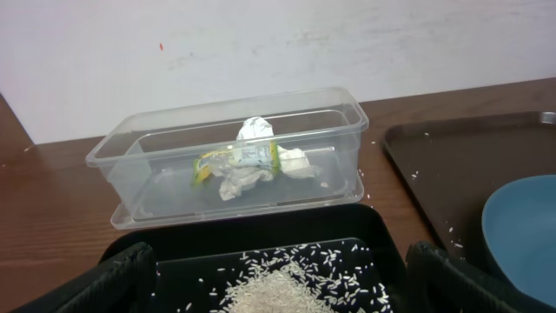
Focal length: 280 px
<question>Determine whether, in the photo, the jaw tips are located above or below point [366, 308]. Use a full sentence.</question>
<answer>The jaw tips appear above point [366, 308] in the photo.</answer>
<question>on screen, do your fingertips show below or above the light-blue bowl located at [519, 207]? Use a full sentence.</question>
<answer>In the photo, the fingertips are below the light-blue bowl located at [519, 207].</answer>
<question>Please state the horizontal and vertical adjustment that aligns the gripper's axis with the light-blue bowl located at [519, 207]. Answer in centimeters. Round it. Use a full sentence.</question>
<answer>The sideways and vertical offset from the gripper's axis to the light-blue bowl located at [519, 207] is 23 cm right and 9 cm down.</answer>
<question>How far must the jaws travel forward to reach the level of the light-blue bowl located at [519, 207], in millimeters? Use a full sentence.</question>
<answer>Depth-wise, along the approach, the light-blue bowl located at [519, 207] lies in front of the fingers by 152 mm.</answer>
